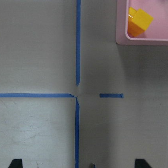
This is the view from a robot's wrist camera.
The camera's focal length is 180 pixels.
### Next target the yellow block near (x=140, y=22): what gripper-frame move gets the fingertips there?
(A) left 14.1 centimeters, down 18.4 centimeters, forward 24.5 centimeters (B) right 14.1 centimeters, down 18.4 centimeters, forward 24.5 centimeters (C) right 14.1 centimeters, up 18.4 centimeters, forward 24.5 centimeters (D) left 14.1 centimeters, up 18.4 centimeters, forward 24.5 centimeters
(C) right 14.1 centimeters, up 18.4 centimeters, forward 24.5 centimeters

